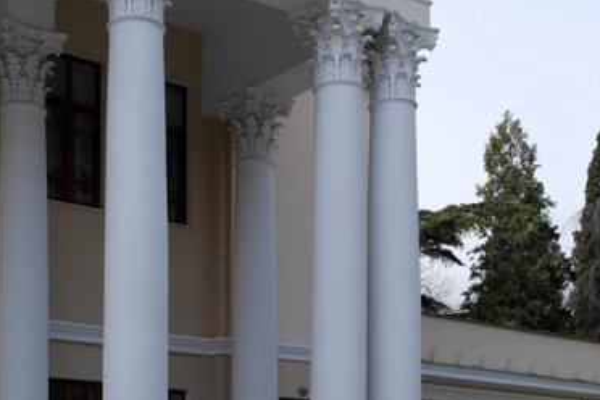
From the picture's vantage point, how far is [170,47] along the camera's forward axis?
915 inches

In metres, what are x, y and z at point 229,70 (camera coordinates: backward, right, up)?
(-23.18, -1.11, 2.06)

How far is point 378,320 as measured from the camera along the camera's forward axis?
19.5 m

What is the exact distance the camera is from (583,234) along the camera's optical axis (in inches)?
1986

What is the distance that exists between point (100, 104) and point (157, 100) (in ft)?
17.7

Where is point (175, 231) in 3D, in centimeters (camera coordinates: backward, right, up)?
(-2281, -196, -50)

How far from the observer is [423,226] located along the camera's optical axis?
2057 inches

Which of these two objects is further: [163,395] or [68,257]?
[68,257]

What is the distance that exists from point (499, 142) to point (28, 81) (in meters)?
38.8

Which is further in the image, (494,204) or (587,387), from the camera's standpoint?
(494,204)

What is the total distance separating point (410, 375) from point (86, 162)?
240 inches

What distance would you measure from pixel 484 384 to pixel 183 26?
1042 centimetres

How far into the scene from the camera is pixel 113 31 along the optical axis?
671 inches

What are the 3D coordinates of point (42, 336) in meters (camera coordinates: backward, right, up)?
(-19.72, -3.50, -1.86)

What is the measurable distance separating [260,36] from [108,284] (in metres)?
7.23

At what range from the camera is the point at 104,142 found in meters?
22.1

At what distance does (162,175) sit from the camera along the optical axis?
16.8 m

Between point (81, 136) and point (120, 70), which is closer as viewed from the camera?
point (120, 70)

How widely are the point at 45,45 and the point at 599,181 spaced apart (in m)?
37.6

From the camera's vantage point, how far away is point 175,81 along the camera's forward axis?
23239 millimetres

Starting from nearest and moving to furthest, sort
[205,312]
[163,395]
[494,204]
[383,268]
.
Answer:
1. [163,395]
2. [383,268]
3. [205,312]
4. [494,204]

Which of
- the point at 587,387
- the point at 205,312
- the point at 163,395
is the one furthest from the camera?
the point at 587,387

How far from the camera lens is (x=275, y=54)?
73.7 ft
